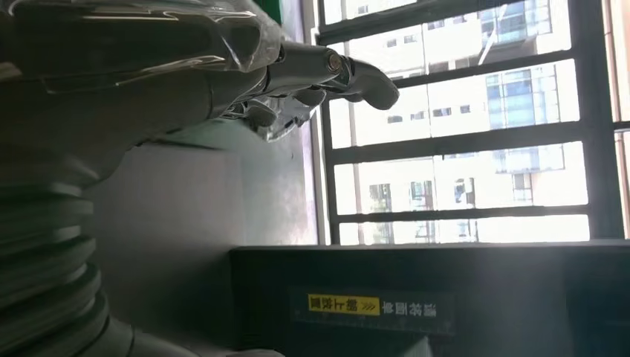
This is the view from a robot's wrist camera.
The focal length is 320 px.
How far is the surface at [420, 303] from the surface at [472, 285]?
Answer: 1.9 in.
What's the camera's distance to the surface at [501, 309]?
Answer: 10.8 in.
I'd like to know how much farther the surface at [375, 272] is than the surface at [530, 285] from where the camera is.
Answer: 2.0 in.
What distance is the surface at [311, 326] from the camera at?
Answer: 13.4 in.
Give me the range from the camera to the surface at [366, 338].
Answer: 12.5 in.
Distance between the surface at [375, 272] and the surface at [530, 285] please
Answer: 5.2 in.
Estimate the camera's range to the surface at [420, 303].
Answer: 11.7 in.
